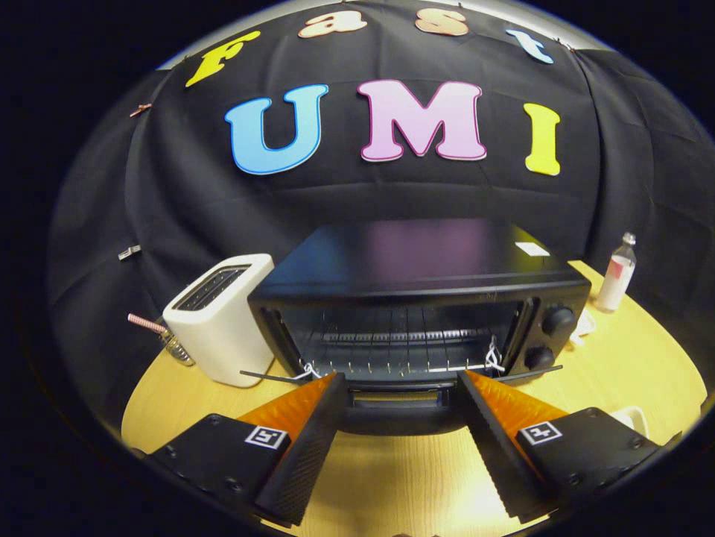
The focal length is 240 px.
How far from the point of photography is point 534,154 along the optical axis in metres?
0.55

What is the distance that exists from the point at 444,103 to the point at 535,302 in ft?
2.23

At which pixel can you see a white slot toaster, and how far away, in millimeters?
(220, 328), 237 millimeters

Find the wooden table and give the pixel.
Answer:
(630, 373)

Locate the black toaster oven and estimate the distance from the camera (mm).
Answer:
[421, 276], 192 mm

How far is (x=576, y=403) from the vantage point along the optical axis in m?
0.16

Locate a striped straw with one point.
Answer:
[147,323]

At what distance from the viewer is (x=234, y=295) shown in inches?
10.35

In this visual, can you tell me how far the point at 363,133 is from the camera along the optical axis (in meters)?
0.57

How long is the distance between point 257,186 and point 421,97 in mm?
548

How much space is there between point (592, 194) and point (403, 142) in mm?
795

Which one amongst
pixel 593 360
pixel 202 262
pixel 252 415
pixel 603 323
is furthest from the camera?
pixel 202 262

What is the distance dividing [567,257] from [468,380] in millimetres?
985

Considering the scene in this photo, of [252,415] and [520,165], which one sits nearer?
[252,415]

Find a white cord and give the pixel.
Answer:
(585, 328)

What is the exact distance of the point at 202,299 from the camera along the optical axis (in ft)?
0.89

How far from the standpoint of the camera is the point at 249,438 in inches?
2.37

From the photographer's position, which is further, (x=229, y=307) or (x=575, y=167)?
(x=575, y=167)

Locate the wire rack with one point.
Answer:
[399, 339]

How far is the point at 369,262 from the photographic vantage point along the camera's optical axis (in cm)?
23.1

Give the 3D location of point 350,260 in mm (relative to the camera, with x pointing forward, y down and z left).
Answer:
(241, -9, 7)

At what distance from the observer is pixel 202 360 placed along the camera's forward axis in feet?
0.82

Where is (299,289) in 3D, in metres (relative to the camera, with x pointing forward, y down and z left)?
(0.198, 0.020, 0.049)
